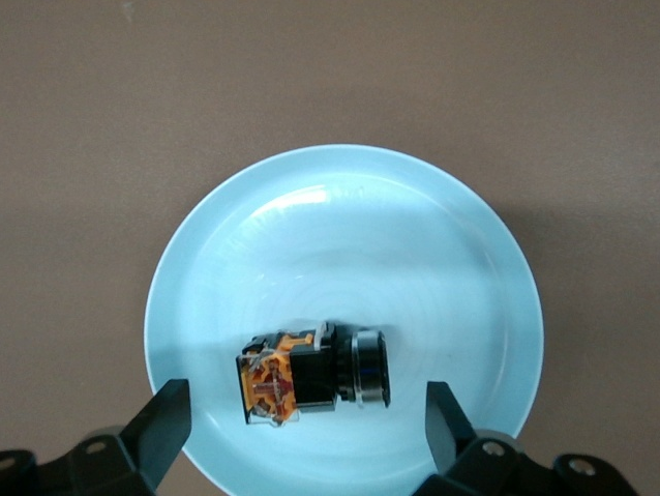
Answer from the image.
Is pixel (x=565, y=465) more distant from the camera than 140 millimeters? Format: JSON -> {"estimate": false}
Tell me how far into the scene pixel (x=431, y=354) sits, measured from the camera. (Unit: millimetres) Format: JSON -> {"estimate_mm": 198}
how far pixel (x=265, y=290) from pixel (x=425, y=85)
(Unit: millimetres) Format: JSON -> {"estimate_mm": 126}
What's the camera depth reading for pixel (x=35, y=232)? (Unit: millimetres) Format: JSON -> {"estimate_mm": 207}
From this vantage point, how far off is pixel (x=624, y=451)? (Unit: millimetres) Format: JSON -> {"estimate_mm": 203}
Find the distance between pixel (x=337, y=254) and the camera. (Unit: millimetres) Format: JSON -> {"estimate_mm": 196}
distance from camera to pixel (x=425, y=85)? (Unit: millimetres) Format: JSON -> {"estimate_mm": 191}
